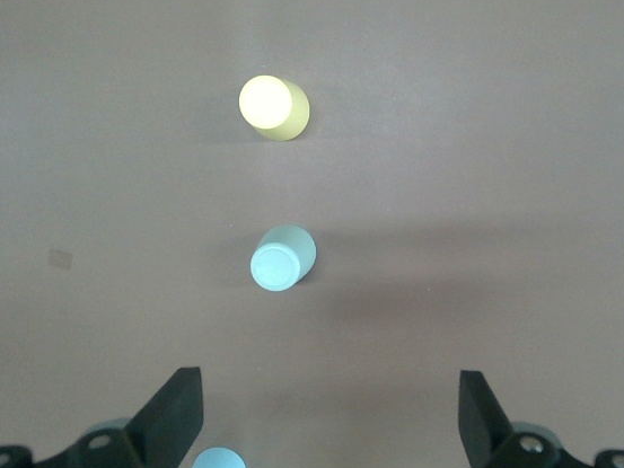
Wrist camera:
Operator: How far across, left or right, is the blue cup at [284, 256] from the jaws? Use millimetres.
Robot: left 75 millimeters
Operator: Tell me whether the jaws would still fall short of the blue cup at [284, 256] once pushed 130 millimeters along their axis. (yes/no)
Robot: yes
